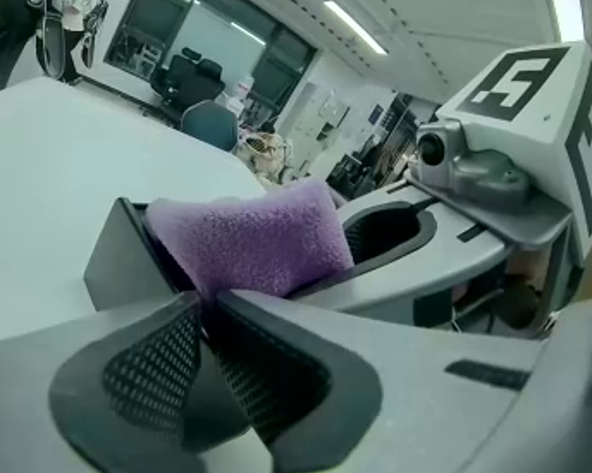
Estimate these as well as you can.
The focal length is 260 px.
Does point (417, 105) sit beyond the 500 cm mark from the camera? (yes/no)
yes
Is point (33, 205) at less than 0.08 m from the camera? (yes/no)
no
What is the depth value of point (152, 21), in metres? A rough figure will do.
2.66 m
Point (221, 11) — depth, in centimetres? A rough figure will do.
311 cm
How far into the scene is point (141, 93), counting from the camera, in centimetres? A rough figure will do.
324 cm
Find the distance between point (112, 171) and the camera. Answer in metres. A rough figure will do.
0.30 m
